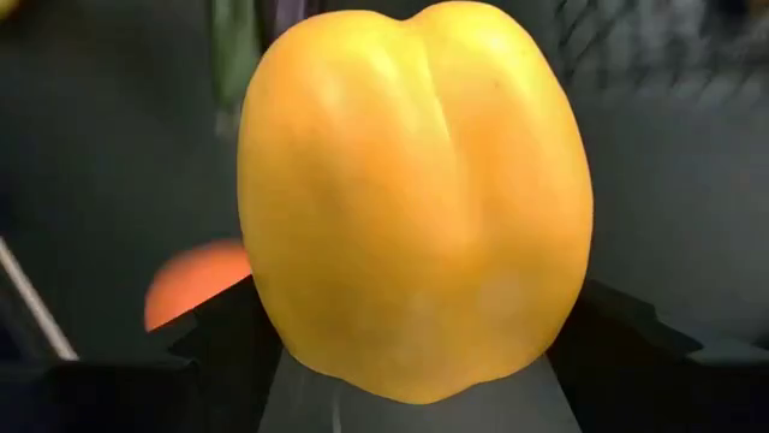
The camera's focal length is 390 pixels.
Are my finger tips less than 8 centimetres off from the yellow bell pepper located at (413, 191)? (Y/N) Y
